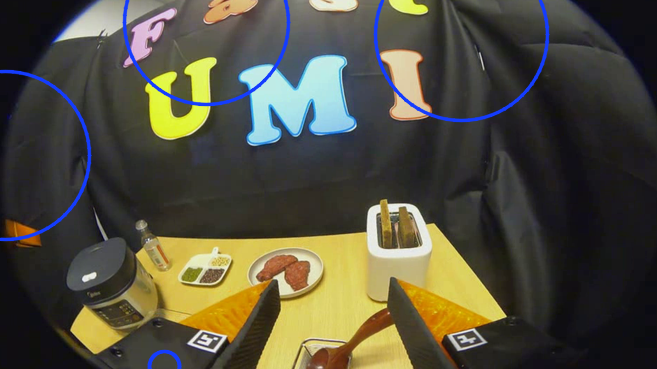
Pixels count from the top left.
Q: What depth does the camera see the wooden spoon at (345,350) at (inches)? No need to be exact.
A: around 8 inches
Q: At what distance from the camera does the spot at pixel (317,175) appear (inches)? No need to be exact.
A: around 29 inches
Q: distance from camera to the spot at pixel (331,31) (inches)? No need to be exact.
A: around 25 inches
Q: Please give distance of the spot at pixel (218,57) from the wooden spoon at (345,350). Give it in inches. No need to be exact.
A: around 38 inches
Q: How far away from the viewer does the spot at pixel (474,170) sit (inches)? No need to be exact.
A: around 28 inches
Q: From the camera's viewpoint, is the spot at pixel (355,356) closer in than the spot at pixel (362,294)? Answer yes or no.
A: yes
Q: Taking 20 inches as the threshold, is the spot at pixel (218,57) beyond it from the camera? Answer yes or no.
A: yes
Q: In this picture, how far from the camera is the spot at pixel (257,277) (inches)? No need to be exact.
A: around 20 inches
